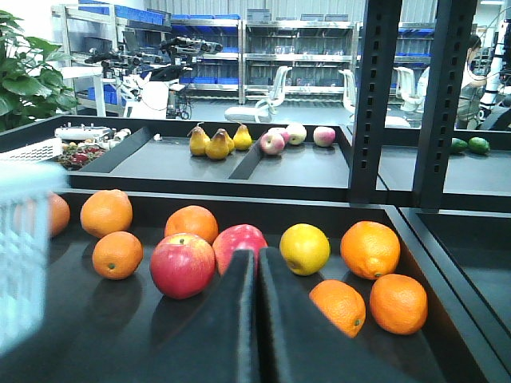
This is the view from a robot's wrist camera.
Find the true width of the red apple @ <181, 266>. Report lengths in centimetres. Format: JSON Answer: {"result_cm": 9.3}
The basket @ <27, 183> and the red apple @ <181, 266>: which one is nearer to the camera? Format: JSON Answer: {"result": "basket"}
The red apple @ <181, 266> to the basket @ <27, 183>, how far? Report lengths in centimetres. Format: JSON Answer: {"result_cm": 25.2}
